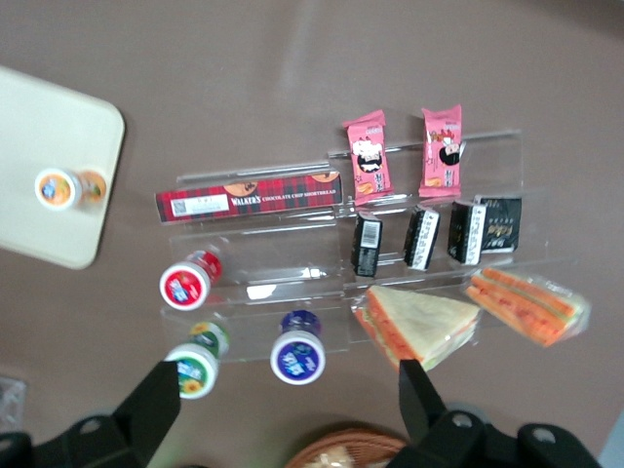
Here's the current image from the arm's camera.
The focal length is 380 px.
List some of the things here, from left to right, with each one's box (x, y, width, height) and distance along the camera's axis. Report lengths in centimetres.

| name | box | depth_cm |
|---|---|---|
| white tray | [0, 67, 125, 202] | 56.9 |
| small plastic bottle | [34, 168, 72, 43] | 50.5 |
| red plaid cookie box | [156, 172, 186, 51] | 48.1 |
| small plastic bottle | [160, 251, 62, 60] | 43.9 |
| clear plastic display rack | [161, 131, 412, 231] | 59.7 |
| small plastic bottle | [165, 322, 64, 77] | 38.8 |
| small plastic bottle | [270, 310, 56, 75] | 38.6 |
| brown wicker basket | [285, 429, 121, 39] | 63.5 |
| pink snack packet | [342, 110, 51, 96] | 50.9 |
| small black box | [351, 212, 31, 65] | 45.9 |
| wrapped sandwich | [355, 286, 125, 84] | 39.1 |
| small black box | [404, 205, 36, 66] | 45.6 |
| pink snack packet | [419, 104, 43, 93] | 51.0 |
| small black box | [448, 201, 39, 64] | 45.3 |
| wrapped sandwich | [466, 268, 125, 79] | 37.3 |
| small black box | [475, 195, 47, 59] | 48.1 |

